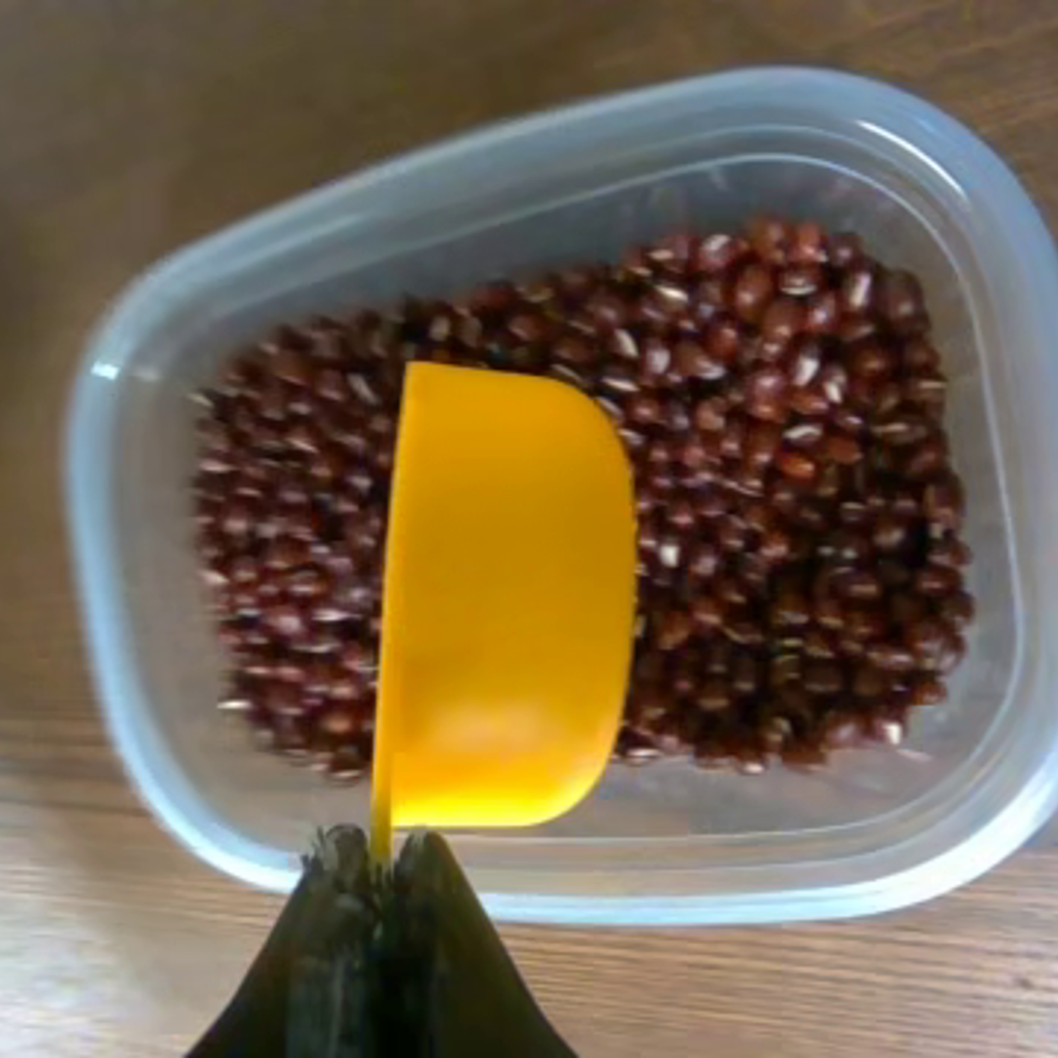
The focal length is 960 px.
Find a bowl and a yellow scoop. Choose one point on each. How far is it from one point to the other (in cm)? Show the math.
Bowl: at (368, 233), depth ~ 15.4 cm
Yellow scoop: at (506, 612), depth ~ 9.4 cm
Gap across the image ~ 5.8 cm
Depth gap = 15.4 - 9.4 = 6.0 cm
Distance = sqrt(gap across the image**2 + depth gap**2) = sqrt(5.8**2 + 6.0**2) = 8.3 cm
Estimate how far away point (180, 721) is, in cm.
18.5
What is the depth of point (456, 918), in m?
0.072
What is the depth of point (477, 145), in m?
0.142
